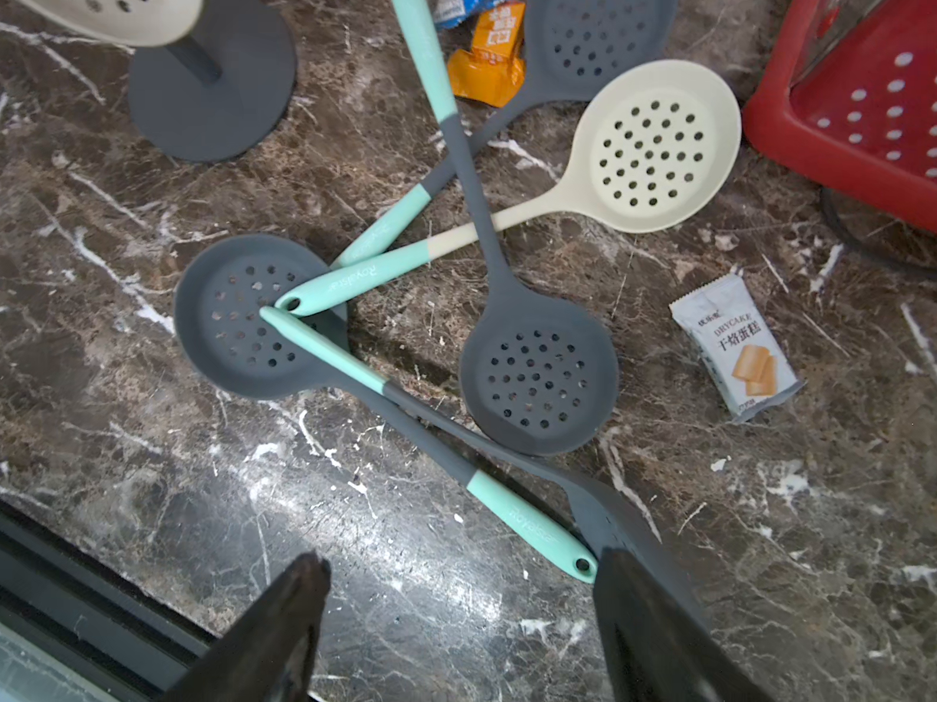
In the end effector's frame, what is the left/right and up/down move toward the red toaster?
24.4 cm to the right, 9.9 cm up.
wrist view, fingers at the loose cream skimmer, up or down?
Up.
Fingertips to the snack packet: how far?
25.3 cm.
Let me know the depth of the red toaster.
21.7 cm.
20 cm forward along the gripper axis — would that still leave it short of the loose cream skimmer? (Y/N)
Y.
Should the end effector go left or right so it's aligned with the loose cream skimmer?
Right.
